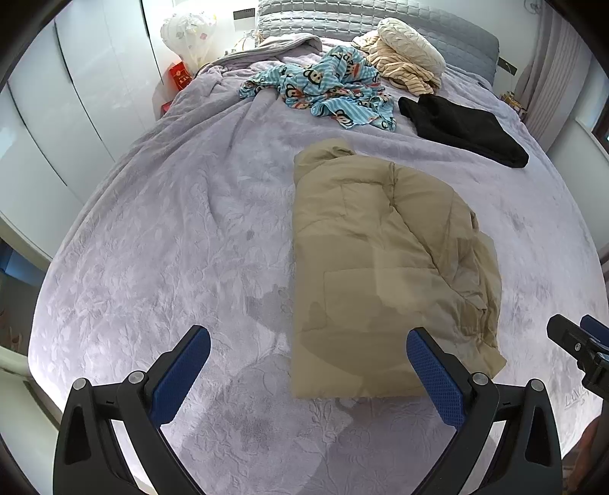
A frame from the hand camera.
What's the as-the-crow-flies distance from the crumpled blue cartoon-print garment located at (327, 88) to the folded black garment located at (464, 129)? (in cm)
approx 43.8 cm

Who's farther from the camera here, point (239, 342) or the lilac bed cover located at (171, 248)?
The lilac bed cover located at (171, 248), by depth.

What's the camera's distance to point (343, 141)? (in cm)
About 33.8 cm from the camera.

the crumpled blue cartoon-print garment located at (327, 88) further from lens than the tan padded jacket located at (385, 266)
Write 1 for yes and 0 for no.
1

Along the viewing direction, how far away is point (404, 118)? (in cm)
The depth is 60.5 cm.

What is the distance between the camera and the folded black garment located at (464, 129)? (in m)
Looks like 0.516 m.

